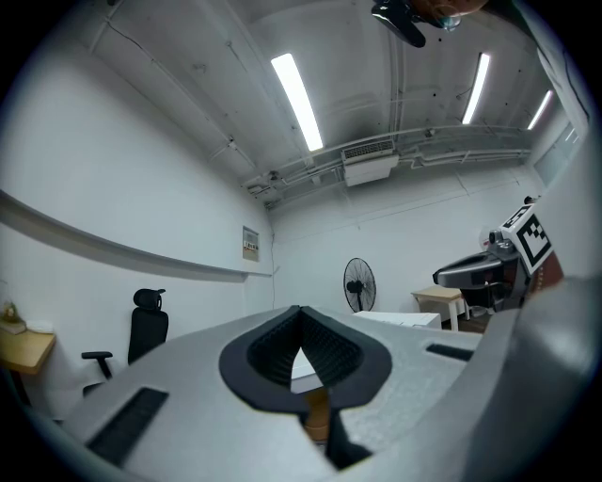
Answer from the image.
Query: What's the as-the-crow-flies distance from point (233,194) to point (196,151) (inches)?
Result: 35.6
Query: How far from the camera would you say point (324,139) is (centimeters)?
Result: 222.7
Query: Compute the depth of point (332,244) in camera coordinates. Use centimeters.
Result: 268.6
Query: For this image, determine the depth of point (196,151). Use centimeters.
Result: 150.4
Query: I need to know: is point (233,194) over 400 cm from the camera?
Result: Nope.
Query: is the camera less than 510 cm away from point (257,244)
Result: Yep.
